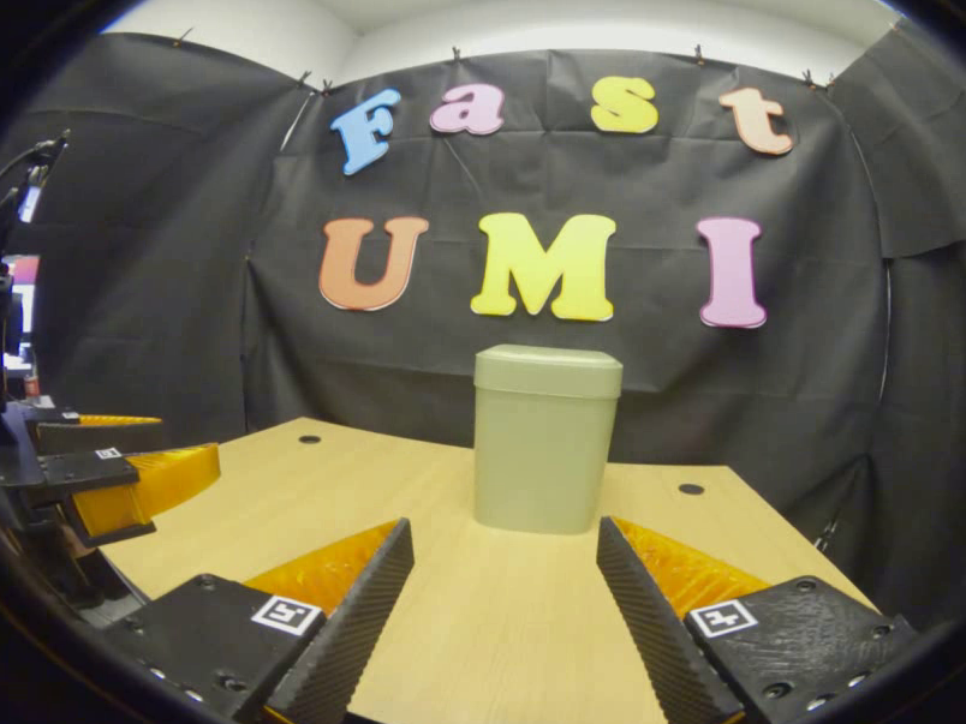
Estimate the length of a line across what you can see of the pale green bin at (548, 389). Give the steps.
Physical span ≈ 18.8 cm
Edges: (474, 434), (609, 444)
Span in the image = √((609 − 474)² + (444 − 434)²) = 135 px
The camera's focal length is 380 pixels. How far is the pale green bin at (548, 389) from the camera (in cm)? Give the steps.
Depth = focal length × physical span ÷ span in the image = 380 × 18.8 ÷ 135 = 52.9 cm
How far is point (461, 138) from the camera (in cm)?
95.7
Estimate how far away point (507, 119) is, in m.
0.937
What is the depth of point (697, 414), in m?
0.842
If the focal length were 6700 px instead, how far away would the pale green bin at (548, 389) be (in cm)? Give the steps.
Depth = focal length × physical span ÷ span in the image = 6700 × 18.8 ÷ 135 = 933.0 cm
